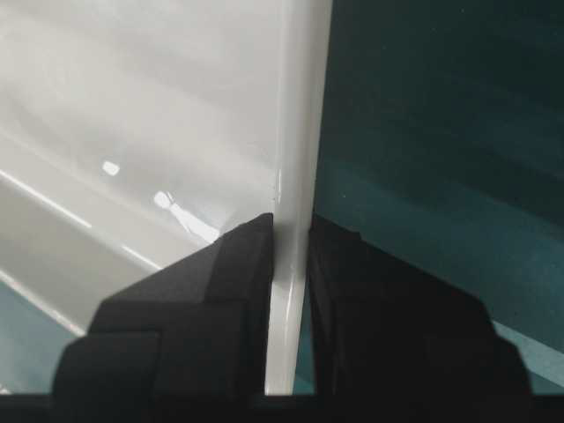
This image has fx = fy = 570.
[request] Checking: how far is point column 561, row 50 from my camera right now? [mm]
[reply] About 131 millimeters
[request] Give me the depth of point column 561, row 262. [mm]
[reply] About 152 millimeters
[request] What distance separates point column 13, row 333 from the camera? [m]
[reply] About 0.407 meters
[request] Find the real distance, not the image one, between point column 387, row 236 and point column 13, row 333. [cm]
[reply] About 32.8 centimeters
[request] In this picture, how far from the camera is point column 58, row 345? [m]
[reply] About 0.381 meters
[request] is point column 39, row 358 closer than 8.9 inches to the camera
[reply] No
